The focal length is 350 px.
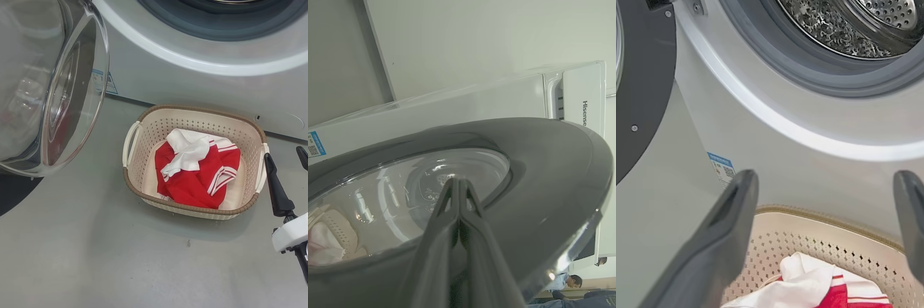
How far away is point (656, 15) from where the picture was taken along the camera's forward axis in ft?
1.36

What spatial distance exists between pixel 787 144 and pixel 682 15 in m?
0.21

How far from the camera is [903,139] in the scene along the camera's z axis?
36.7 cm

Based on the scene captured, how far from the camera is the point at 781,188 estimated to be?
1.816 ft

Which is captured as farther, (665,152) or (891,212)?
(665,152)

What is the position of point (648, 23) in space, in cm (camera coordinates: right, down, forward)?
(-13.9, -15.0, 41.0)

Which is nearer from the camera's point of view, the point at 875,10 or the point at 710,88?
the point at 710,88

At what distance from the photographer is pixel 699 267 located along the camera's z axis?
75 mm

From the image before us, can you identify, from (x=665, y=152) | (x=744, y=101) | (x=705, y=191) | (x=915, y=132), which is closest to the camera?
(x=915, y=132)

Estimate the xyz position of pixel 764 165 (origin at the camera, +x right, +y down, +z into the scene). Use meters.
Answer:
(-0.009, 0.019, 0.546)

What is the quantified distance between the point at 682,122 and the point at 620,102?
595 mm

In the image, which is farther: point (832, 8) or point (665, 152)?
point (665, 152)

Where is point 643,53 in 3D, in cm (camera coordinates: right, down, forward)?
(-14.7, -11.7, 41.8)

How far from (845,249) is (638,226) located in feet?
1.50

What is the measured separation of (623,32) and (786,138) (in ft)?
0.74

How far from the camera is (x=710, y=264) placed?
7.7cm

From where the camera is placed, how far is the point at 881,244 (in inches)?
15.88

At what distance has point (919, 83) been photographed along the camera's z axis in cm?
32.0

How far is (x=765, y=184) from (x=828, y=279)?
0.705 ft

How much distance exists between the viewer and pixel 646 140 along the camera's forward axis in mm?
457

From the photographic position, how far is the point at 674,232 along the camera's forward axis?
69.2cm

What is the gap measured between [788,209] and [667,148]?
1.782ft

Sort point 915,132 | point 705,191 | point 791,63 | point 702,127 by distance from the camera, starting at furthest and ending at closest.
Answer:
point 705,191 → point 702,127 → point 791,63 → point 915,132
